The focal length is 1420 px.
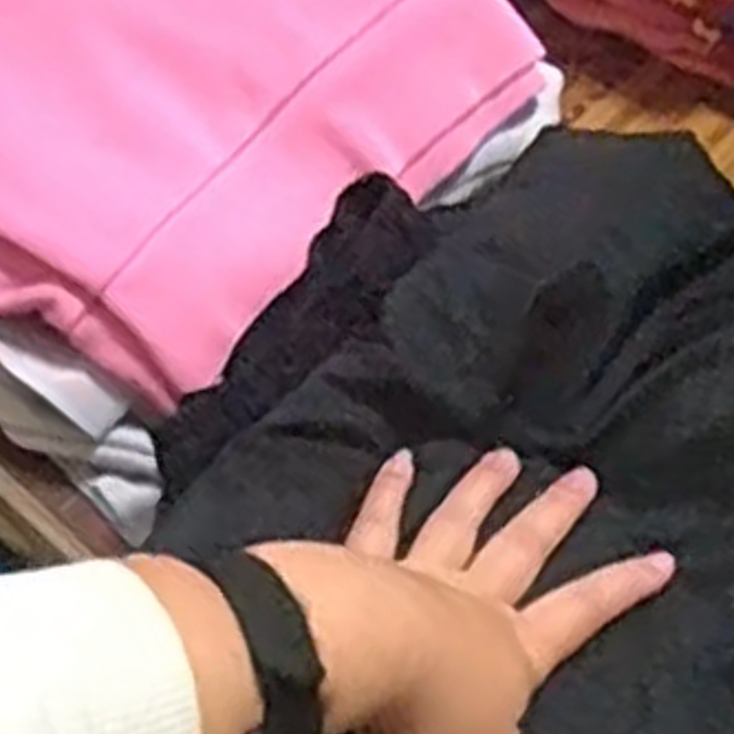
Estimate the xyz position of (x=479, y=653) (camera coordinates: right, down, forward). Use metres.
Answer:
(0.036, 0.091, 0.455)

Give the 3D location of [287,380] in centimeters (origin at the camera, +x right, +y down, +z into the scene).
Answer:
(-3.0, 0.5, 53.7)

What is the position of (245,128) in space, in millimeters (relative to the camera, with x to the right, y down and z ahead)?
(-50, -97, 579)

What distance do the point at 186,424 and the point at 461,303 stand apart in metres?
0.116

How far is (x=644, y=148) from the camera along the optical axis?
595mm

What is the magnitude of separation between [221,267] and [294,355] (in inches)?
2.01

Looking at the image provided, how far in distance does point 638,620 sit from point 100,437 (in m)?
0.222

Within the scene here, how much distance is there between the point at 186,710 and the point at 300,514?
0.163 meters

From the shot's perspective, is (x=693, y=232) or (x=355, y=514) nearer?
(x=355, y=514)

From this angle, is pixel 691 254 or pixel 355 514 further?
pixel 691 254

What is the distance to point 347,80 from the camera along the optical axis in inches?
23.39

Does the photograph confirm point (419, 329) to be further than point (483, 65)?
No

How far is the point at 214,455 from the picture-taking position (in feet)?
1.712

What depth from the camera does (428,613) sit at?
17.41 inches

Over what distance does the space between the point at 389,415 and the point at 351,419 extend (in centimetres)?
1.7

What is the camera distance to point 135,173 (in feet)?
1.834

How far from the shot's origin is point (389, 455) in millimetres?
554

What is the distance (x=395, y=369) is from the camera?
54.1 centimetres

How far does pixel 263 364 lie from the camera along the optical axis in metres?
0.542

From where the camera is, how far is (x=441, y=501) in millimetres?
556

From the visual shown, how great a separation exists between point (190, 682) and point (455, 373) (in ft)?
0.693
